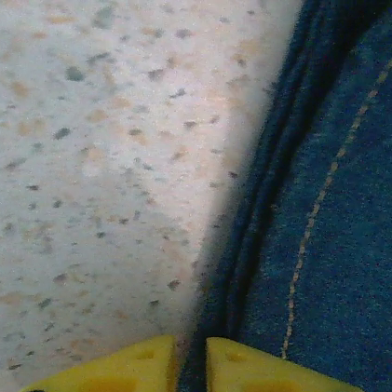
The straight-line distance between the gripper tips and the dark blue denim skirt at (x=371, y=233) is 0.060 m.
